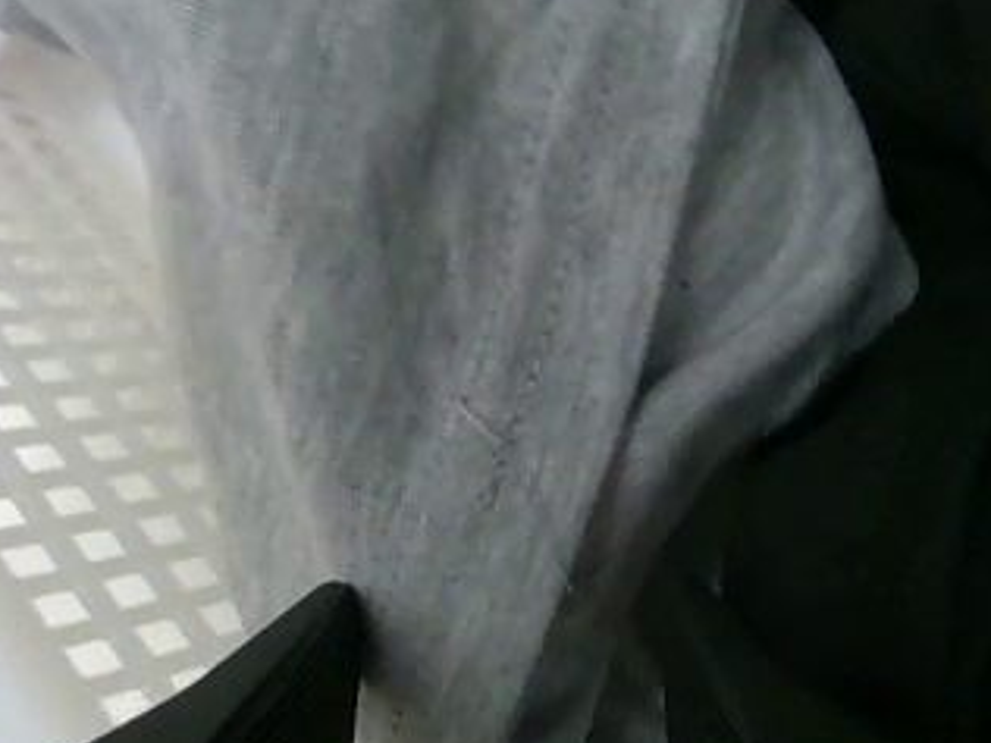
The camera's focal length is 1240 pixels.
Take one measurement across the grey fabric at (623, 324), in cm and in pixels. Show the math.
True size ≈ 9.3 cm
Opposite edges: (197, 417), (909, 263)
Size in the image = √((909 − 197)² + (417 − 263)²) = 728 px
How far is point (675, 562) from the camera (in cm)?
15.2
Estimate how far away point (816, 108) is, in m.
0.151
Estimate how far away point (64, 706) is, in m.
0.185
